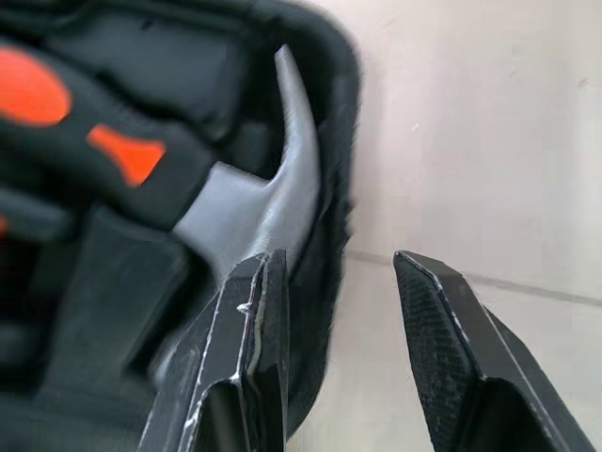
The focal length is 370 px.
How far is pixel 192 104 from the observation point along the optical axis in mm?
119

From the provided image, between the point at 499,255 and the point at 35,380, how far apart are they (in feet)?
0.49

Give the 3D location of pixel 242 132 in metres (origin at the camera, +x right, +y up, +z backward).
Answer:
(-0.017, 0.031, -0.121)

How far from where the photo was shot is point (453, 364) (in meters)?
0.06

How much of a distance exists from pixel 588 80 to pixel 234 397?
0.543 feet

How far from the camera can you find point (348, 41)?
11.4cm

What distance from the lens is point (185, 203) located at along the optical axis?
11.3 cm

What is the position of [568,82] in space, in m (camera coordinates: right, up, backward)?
(0.103, 0.054, -0.137)

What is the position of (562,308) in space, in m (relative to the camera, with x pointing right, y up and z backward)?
(0.091, -0.028, -0.125)

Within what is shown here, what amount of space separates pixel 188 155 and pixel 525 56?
13.1 centimetres

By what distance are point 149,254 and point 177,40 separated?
7.3 centimetres

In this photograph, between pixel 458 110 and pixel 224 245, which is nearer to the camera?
pixel 224 245

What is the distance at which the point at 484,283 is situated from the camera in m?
0.12

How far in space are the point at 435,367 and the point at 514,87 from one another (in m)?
0.12

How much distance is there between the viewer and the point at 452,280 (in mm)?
75

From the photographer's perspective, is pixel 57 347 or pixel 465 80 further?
pixel 465 80

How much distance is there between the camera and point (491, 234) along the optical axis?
129 millimetres

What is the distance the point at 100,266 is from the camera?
0.11 metres

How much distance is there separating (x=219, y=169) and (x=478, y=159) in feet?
0.30

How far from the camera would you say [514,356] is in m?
0.06
